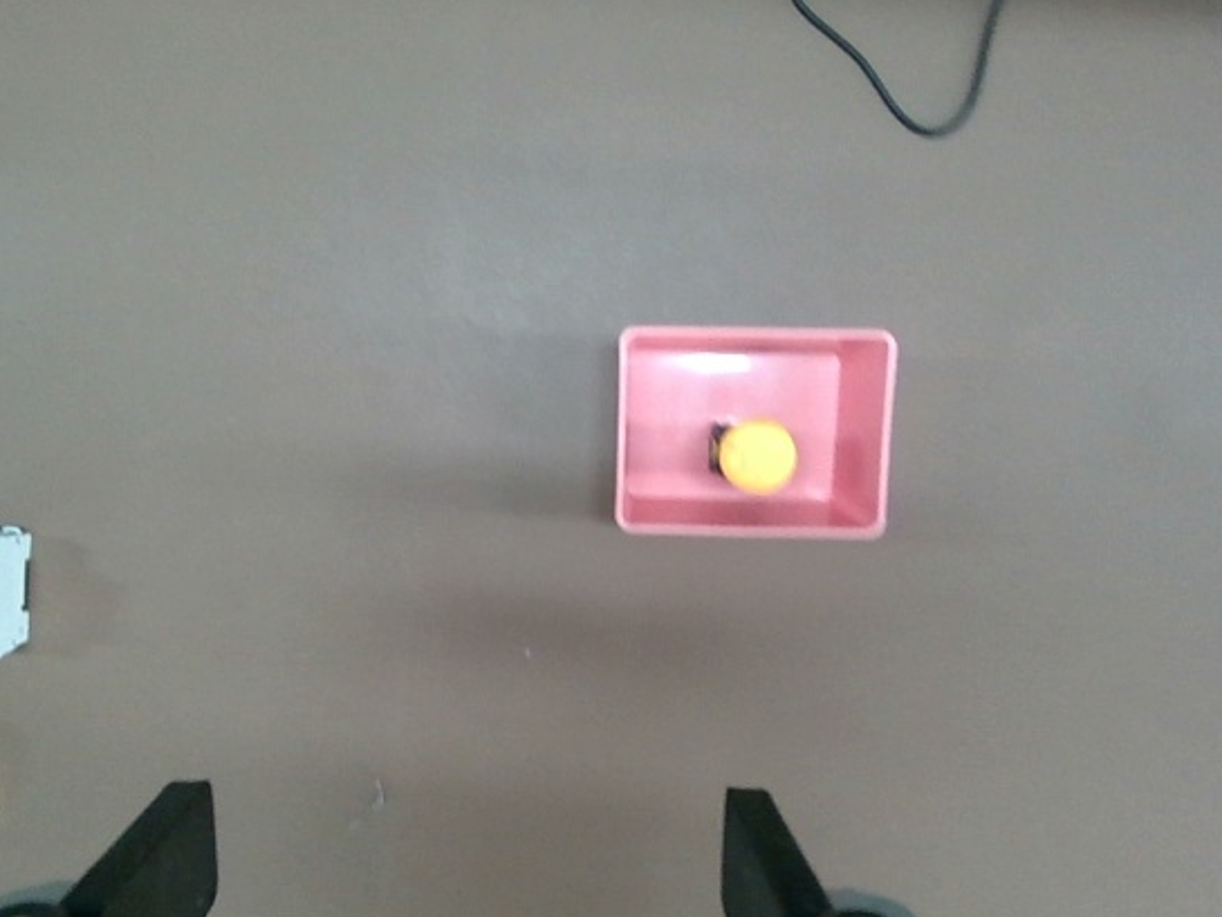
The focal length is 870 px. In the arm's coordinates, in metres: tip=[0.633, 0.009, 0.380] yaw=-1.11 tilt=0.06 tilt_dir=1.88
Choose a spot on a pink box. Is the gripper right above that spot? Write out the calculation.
Pink box: pixel (691, 380)
Going straight down, the gripper lands at: (546, 524)
Offset right in the picture ≈ 0.089 m
Offset up in the picture ≈ 0.089 m
Picture right, in the arm's axes = (cos(yaw), sin(yaw)) = (cos(-1.11), sin(-1.11)) = (0.445, -0.896)
Picture up, in the arm's axes = (-sin(yaw), cos(yaw)) = (0.896, 0.445)
Move = offset right × picture right + offset up × picture up = 0.089 × (0.445, -0.896) + 0.089 × (0.896, 0.445) = (0.119, -0.040) m
New position = tip + move = (0.633, 0.009) + (0.119, -0.040) = (0.752, -0.031) m
Distance to move = √(0.119² + (-0.040)²) = 0.126 m
Lined up (within 0.02 m)? 0.126 ≥ 0.02, so no
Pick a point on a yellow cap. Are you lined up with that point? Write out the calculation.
Yellow cap: pixel (756, 456)
Going straight down, the gripper lands at: (546, 524)
Offset right in the picture ≈ 0.112 m
Offset up in the picture ≈ 0.048 m
Picture right, in the arm's axes = (cos(yaw), sin(yaw)) = (cos(-1.11), sin(-1.11)) = (0.445, -0.896)
Picture up, in the arm's axes = (-sin(yaw), cos(yaw)) = (0.896, 0.445)
Move = offset right × picture right + offset up × picture up = 0.112 × (0.445, -0.896) + 0.048 × (0.896, 0.445) = (0.093, -0.079) m
New position = tip + move = (0.633, 0.009) + (0.093, -0.079) = (0.726, -0.070) m
Distance to move = √(0.093² + (-0.079)²) = 0.122 m
Lined up (within 0.02 m)? 0.122 ≥ 0.02, so no
